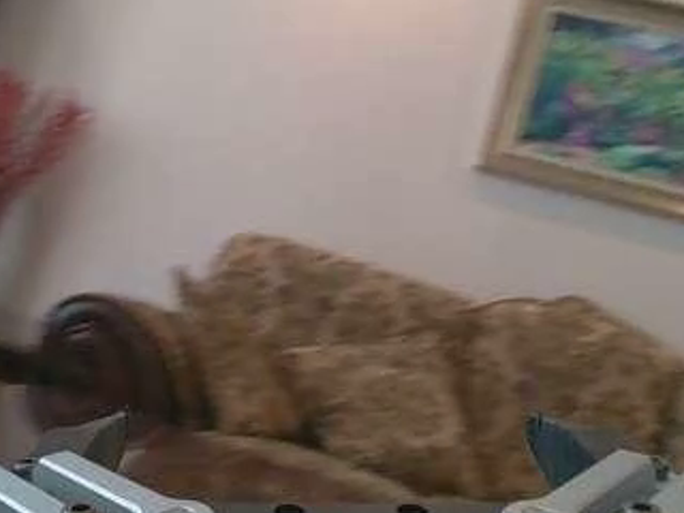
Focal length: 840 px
From the viewpoint of this photo, the spot at pixel (561, 150) is 8.5 ft away.
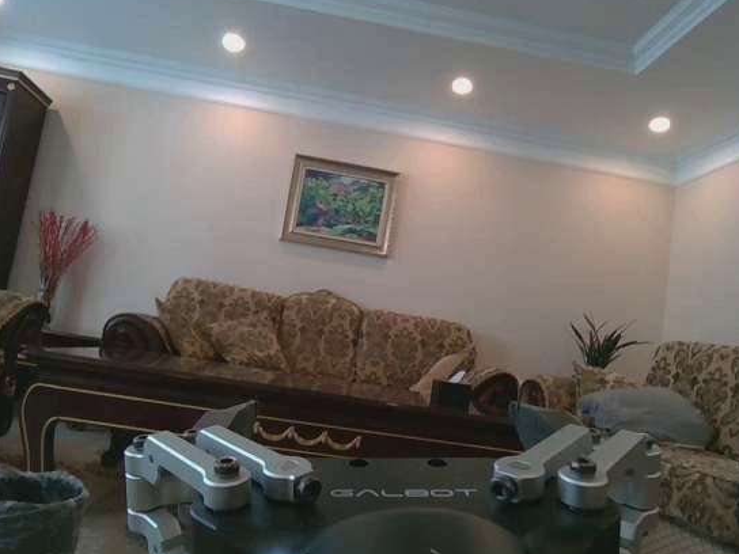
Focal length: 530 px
From the viewpoint of this photo, the spot at pixel (450, 302) is 12.8 ft away.
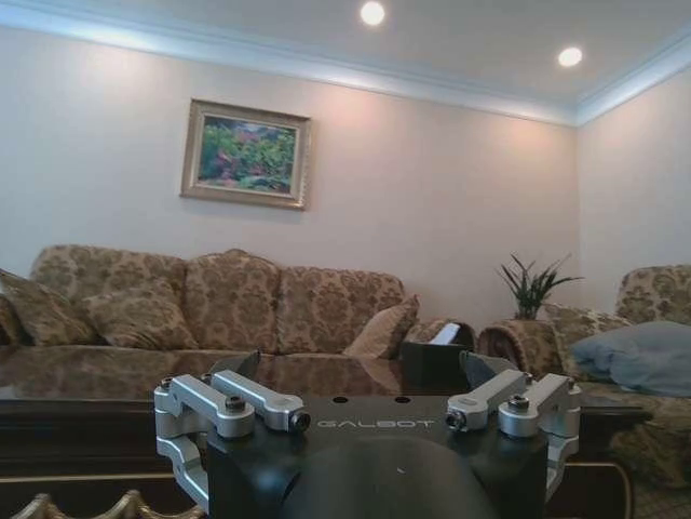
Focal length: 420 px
From the viewpoint of this photo, the spot at pixel (550, 182) is 10.8 ft away.
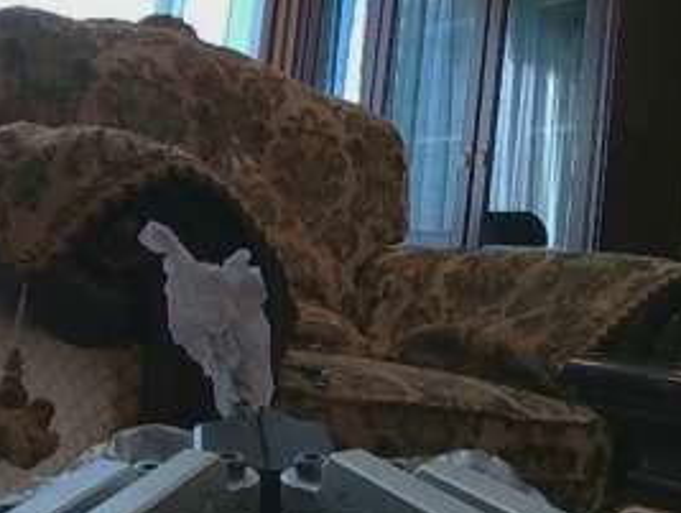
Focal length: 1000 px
From the viewpoint of this photo, the spot at pixel (526, 192) is 10.2 ft away.
